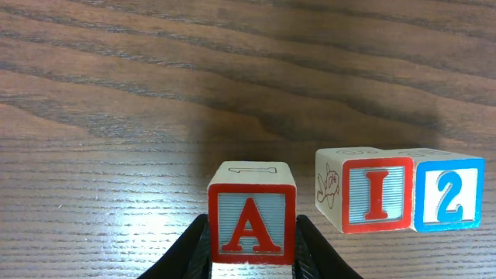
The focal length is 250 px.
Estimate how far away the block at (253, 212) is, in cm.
8.4
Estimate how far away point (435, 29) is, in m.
0.124
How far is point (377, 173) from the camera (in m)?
0.096
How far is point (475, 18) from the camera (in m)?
0.126
